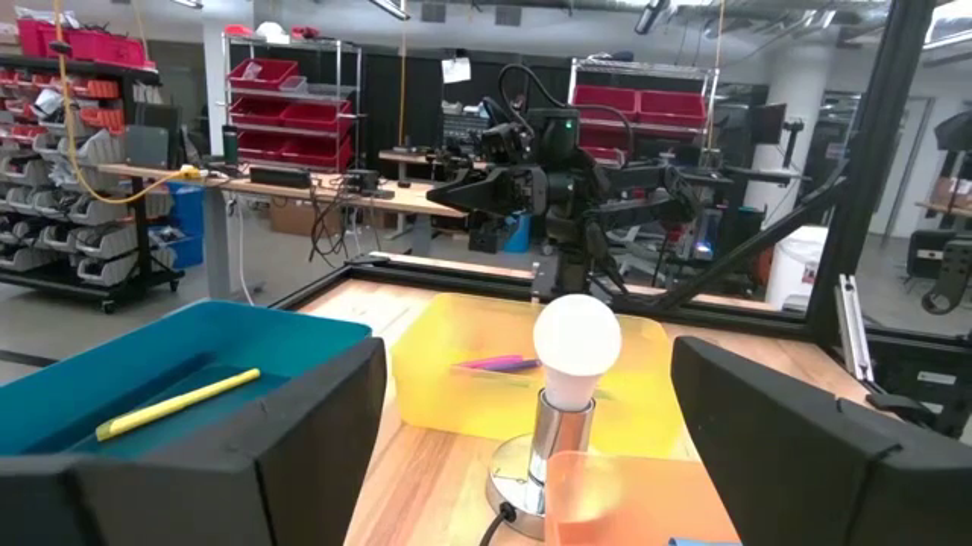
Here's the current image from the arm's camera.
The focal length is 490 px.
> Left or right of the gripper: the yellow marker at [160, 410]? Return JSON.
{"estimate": "left"}
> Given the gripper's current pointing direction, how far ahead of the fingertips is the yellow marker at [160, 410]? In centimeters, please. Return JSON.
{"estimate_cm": 24.4}
